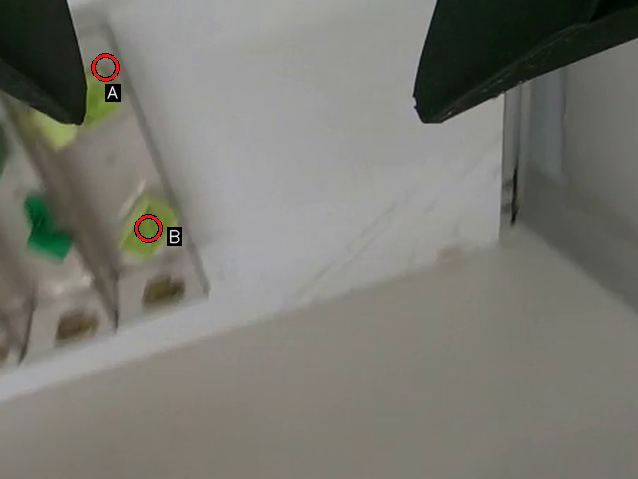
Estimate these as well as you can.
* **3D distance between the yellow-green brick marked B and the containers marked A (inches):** 5.3
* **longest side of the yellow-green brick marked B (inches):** 2.3
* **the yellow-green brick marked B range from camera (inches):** 18.2
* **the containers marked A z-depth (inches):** 16.3
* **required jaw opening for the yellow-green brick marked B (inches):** 1.4
